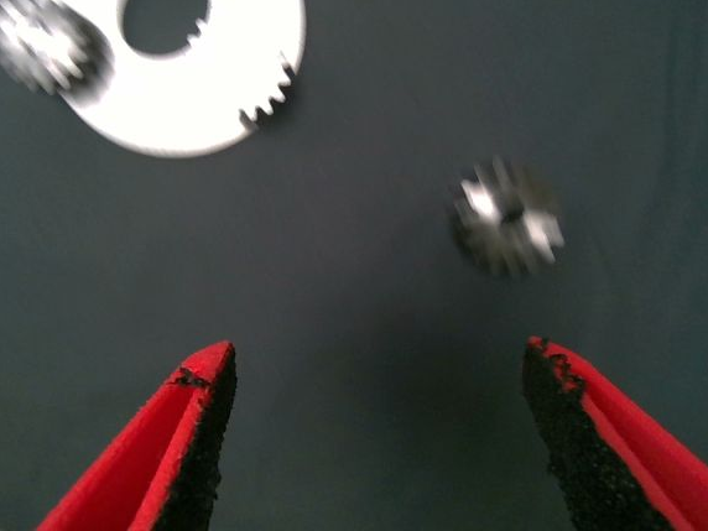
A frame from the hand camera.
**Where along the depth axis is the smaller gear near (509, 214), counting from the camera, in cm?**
Approx. 22.5 cm

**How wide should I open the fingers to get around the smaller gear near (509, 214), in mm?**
Approx. 48 mm

